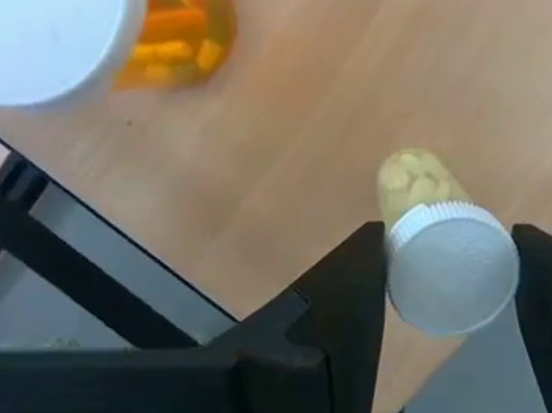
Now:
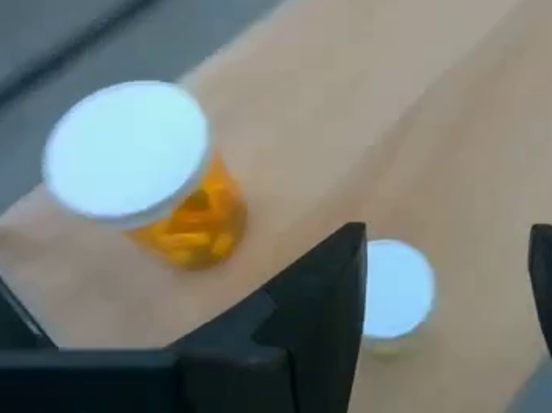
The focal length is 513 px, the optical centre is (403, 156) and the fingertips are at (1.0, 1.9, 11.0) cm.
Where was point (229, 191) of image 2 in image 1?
out of view
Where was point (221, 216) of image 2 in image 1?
[199, 17]
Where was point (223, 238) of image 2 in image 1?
[207, 47]
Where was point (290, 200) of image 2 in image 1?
out of view
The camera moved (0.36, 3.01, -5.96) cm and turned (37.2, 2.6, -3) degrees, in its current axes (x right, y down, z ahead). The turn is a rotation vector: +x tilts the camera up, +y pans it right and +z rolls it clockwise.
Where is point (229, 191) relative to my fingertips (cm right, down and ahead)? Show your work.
In image 1: out of view, so can't triangulate
Depth by eye ≈ 18.1 cm
Right of the camera = (x - centre x) × depth / focal length = (229 - 403) × 18.1 / 513 = -6.1 cm
Down from the camera = (y - centre y) × depth / focal length = (191 - 156) × 18.1 / 513 = 1.2 cm
Offset = (right, down, depth) - fingertips = (-6.1, 1.2, 18.1) - (1.0, 1.9, 11.0) = (-7.1, -0.7, 7.1) cm
Between the fingers? no
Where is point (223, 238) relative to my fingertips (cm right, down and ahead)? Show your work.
In image 1: (207, 47)
Lens distortion: small
Without the rotation = (207, 47) rotated by (-37.2, -2.6, 3) degrees = (160, 386)
Disparity in y = 386 - 238 = 148 px
Pixels from centre = 386 - 156 = 230 px
Depth = (focal length × move down - pixels from centre × move ahead) / disparity = (513 × 3.01 - 230 × (-5.96)) / 148 = (1544.13 - (-1370.8)) / 148 = 2914.93 / 148 = 19.7 cm
Right of the camera = (x - centre x) × depth / focal length = (223 - 403) × 19.7 / 513 = -6.9 cm
Down from the camera = (y - centre y) × depth / focal length = (238 - 156) × 19.7 / 513 = 3.1 cm
Offset = (right, down, depth) - fingertips = (-6.9, 3.1, 19.7) - (1.0, 1.9, 11.0) = (-7.9, 1.2, 8.7) cm
Between the fingers? no
